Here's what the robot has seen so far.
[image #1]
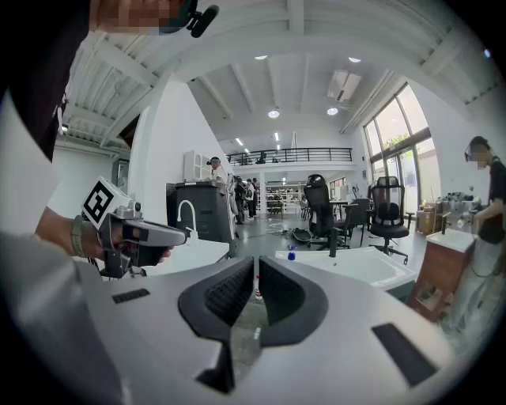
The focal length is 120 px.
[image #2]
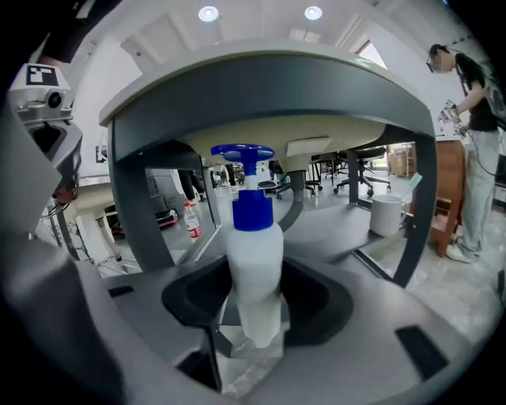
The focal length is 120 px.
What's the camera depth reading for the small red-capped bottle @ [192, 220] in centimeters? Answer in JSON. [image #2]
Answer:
{"answer_cm": 56}
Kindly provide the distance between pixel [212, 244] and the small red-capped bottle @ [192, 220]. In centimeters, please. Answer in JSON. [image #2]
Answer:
{"answer_cm": 29}
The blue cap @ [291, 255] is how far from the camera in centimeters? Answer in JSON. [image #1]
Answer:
{"answer_cm": 42}
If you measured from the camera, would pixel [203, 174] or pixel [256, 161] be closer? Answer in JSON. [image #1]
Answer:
{"answer": "pixel [203, 174]"}
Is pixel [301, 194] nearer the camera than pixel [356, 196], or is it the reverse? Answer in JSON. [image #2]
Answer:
{"answer": "pixel [301, 194]"}
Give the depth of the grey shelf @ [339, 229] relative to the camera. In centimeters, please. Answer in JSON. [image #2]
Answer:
{"answer_cm": 32}
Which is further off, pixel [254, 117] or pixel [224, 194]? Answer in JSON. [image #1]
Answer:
{"answer": "pixel [254, 117]"}
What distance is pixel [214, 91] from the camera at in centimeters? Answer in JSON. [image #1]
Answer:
{"answer_cm": 404}
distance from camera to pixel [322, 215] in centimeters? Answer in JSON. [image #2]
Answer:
{"answer_cm": 44}
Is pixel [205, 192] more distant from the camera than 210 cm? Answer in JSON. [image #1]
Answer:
{"answer": false}
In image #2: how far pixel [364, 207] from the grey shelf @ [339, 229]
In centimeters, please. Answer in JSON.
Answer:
{"answer_cm": 24}
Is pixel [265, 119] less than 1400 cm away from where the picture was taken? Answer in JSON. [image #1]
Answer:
{"answer": true}
